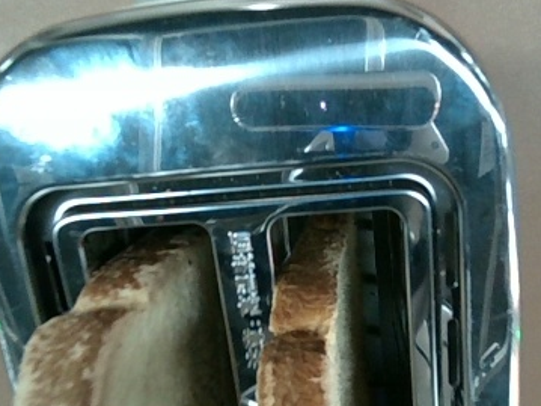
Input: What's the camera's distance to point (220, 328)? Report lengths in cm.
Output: Roughly 18.3 cm.
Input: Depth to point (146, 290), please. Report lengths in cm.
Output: Roughly 15.9 cm.
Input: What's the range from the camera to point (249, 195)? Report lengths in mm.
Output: Roughly 156 mm.
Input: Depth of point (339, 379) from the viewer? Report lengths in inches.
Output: Roughly 6.0 in.
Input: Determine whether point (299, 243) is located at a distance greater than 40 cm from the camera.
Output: No.
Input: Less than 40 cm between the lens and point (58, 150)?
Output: Yes.
